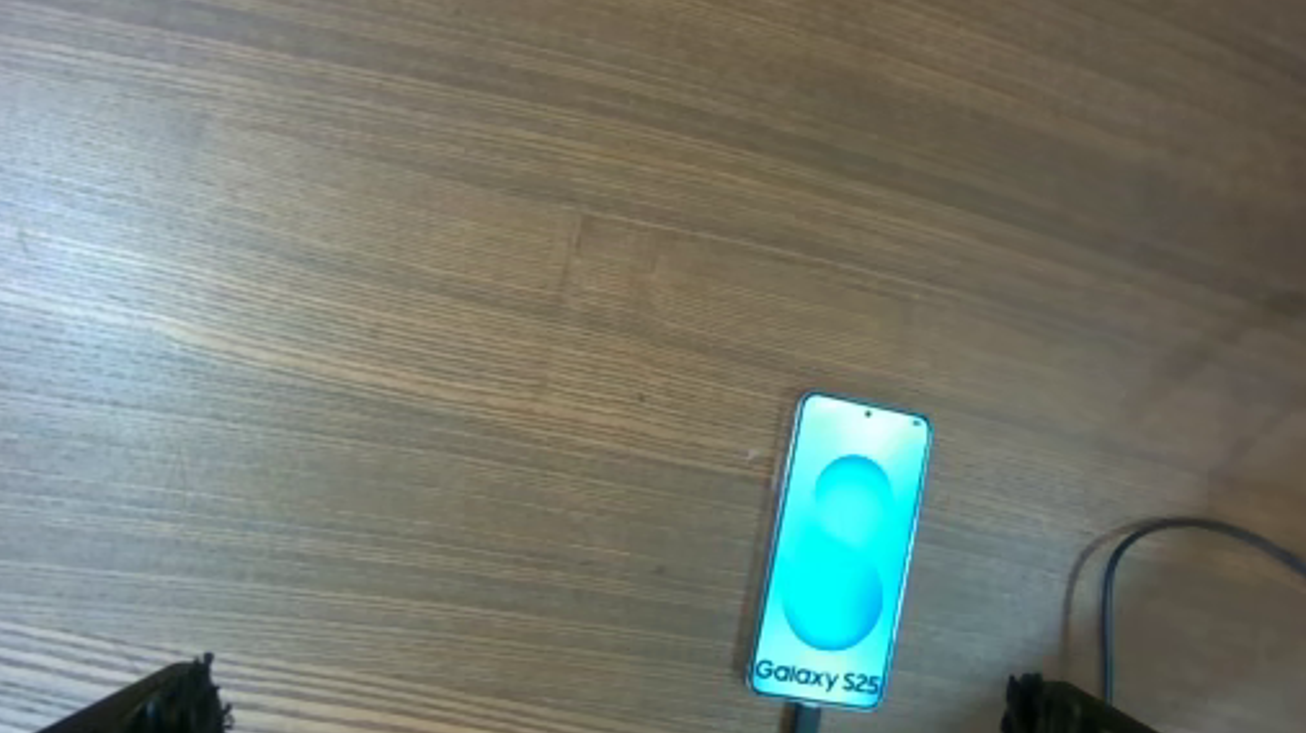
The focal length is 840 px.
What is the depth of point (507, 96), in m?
0.38
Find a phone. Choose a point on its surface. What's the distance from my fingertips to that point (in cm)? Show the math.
Where the fingertips would meet: at (622, 716), depth ≈ 9.5 cm
Phone: at (855, 460), depth ≈ 40.2 cm
Ahead = object depth - fingertip depth = 40.2 - 9.5 = 30.7 cm
Right of the fingertips ≈ 10.9 cm
Down from the fingertips ≈ -1.5 cm
Straight-line distance = √(ahead² + right² + down²) = √(30.7² + 10.9² + (-1.5)²) = 32.6 cm
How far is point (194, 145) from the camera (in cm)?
35.1
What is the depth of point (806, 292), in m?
0.41
